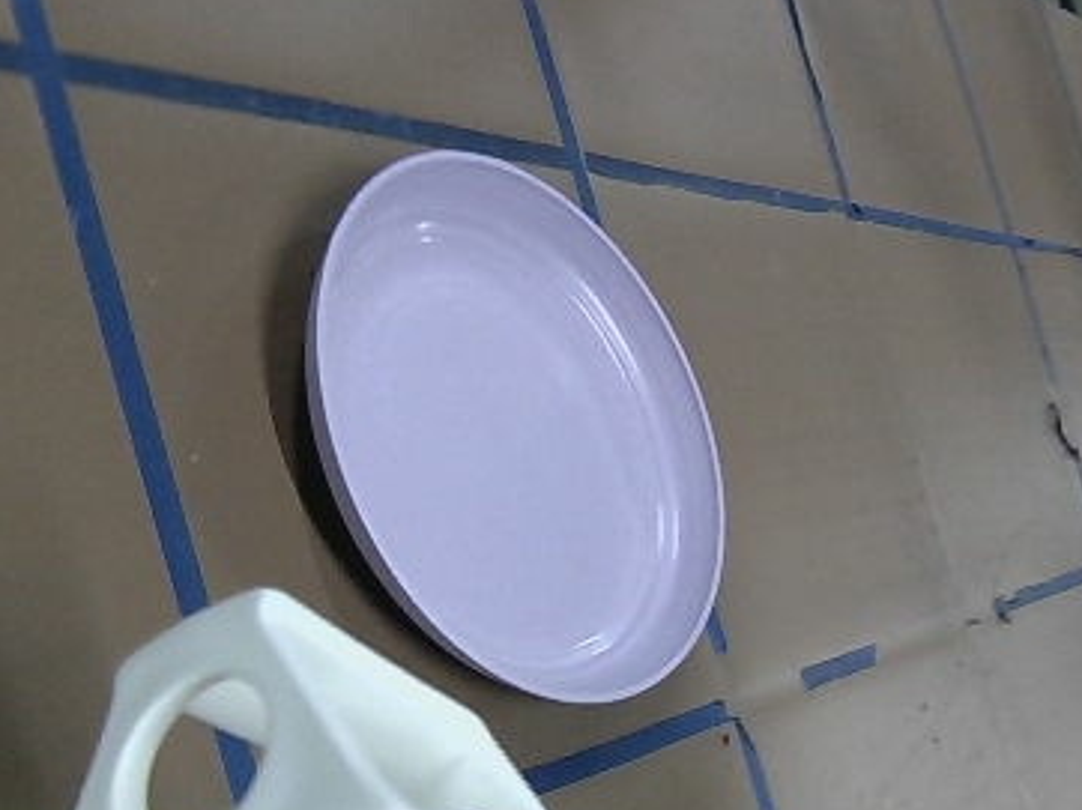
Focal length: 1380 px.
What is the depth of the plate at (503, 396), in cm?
46.2
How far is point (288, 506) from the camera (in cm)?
41.8
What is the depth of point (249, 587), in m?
0.400
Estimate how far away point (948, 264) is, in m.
0.864
